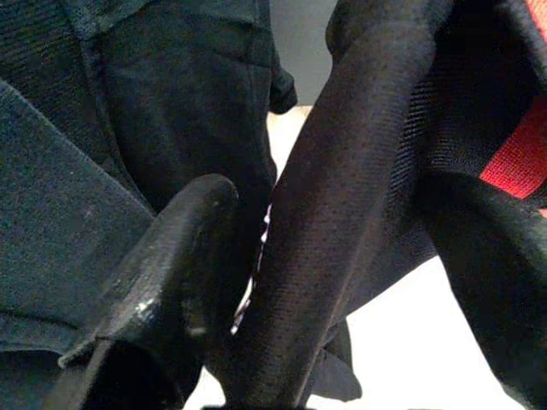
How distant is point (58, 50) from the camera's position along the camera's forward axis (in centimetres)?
10.9

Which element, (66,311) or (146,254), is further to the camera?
(66,311)

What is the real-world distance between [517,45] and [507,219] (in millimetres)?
34

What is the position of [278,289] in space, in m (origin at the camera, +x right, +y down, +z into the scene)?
(0.001, 0.017, 0.065)

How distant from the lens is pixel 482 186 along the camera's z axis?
7.8 cm

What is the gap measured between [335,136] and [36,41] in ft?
0.327

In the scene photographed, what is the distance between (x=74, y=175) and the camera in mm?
102

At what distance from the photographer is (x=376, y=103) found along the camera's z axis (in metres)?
0.061

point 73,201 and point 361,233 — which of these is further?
point 73,201

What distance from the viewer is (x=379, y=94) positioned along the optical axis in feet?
0.199

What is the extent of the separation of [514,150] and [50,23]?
14.6cm

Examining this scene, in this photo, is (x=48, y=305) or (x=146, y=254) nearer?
(x=146, y=254)

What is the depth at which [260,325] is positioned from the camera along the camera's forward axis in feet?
0.214

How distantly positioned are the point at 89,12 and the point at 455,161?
13.4cm

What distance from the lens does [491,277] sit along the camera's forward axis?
0.228 feet

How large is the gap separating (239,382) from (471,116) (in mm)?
88

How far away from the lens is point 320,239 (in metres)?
0.063

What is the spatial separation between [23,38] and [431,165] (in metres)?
0.125

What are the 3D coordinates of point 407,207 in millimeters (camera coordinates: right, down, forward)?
(39, 2, 98)

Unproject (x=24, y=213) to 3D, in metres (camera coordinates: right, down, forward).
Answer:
(-0.069, 0.004, 0.094)

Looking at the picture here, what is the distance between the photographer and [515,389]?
0.061 meters
